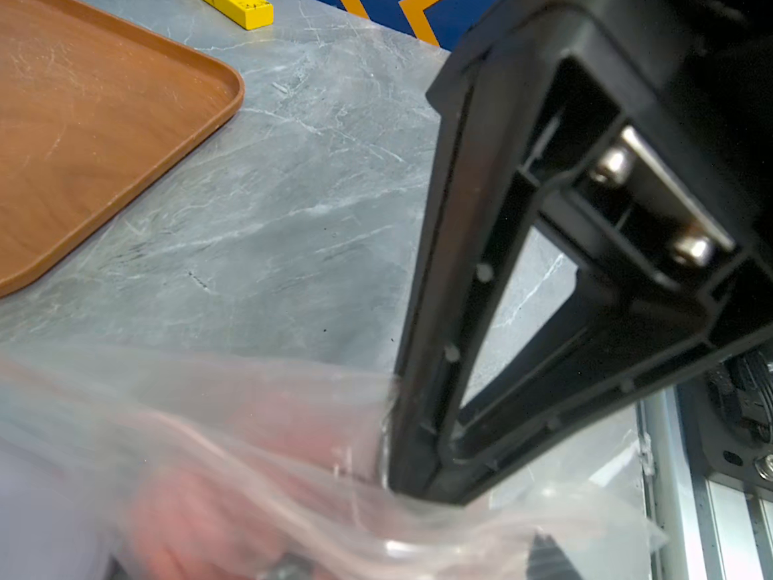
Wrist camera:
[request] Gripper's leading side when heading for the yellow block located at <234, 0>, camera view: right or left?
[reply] left
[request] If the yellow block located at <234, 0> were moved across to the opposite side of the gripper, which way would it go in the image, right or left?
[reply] right
